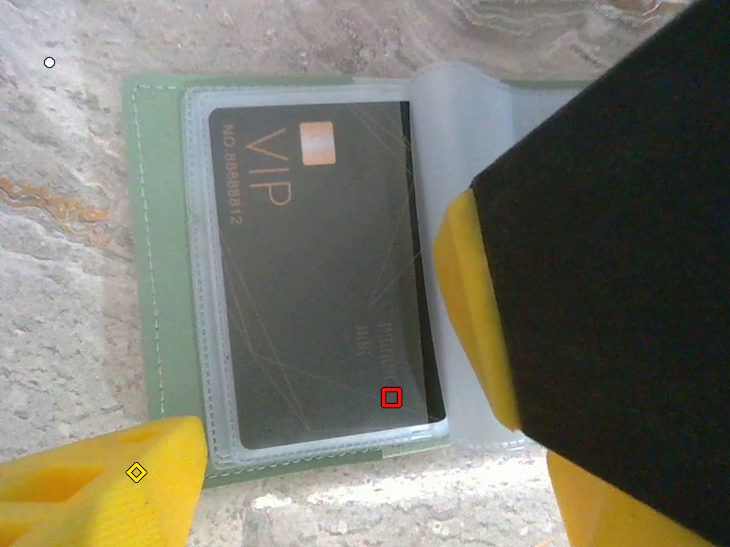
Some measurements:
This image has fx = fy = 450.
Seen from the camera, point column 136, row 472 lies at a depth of 7 cm.
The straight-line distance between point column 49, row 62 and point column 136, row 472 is 11 cm.
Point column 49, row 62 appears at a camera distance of 11 cm.
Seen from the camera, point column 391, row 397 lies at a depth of 12 cm.
